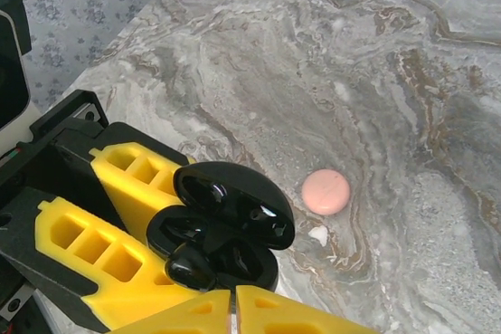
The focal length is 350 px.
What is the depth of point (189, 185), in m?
0.119
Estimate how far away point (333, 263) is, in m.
0.352
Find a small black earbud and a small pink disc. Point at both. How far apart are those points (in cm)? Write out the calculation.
Small black earbud: pixel (188, 268), depth ≈ 10.5 cm
Small pink disc: pixel (325, 187), depth ≈ 36.5 cm
Gap across the image ≈ 11.1 cm
Depth gap = 36.5 - 10.5 = 26.0 cm
Total distance = sqrt(gap across the image^2 + depth gap^2) = sqrt(11.1^2 + 26.0^2) = 28.3 cm
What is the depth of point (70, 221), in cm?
12.2
